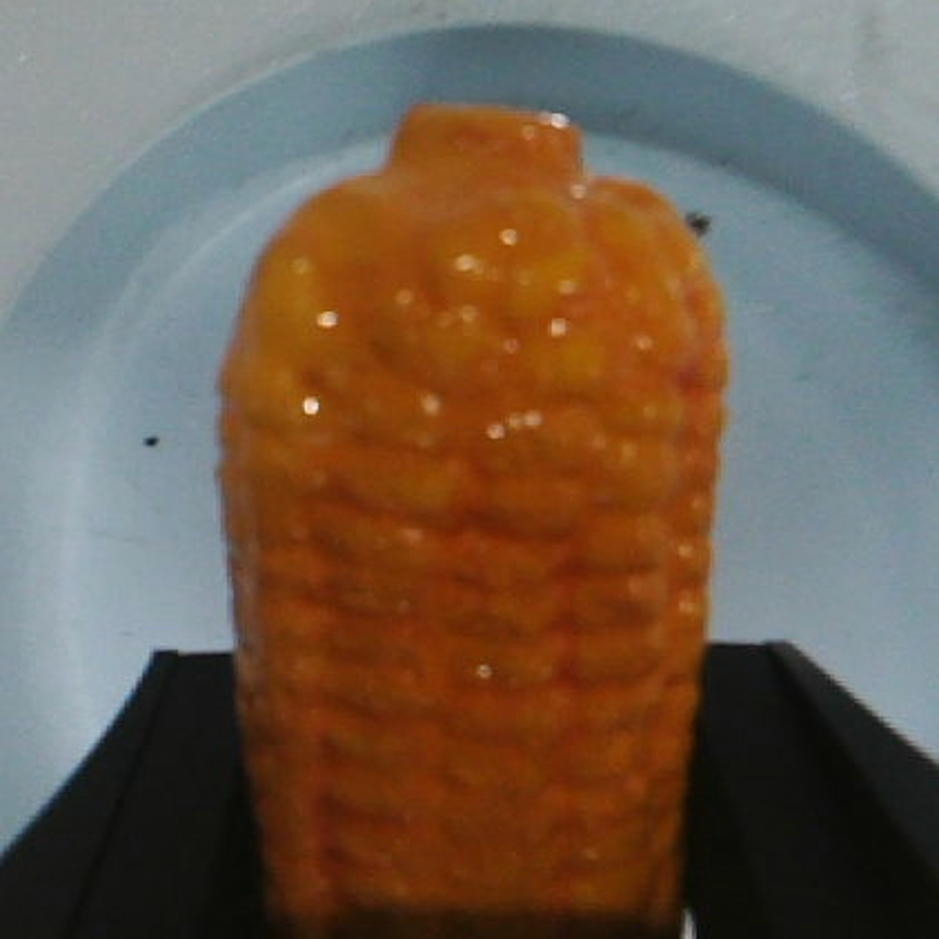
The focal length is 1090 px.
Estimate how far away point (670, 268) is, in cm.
8.7
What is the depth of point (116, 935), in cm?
7.5
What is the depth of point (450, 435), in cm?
8.1
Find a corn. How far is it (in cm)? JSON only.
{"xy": [475, 370], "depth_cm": 8.0}
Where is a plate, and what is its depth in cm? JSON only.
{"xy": [924, 526], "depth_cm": 16.5}
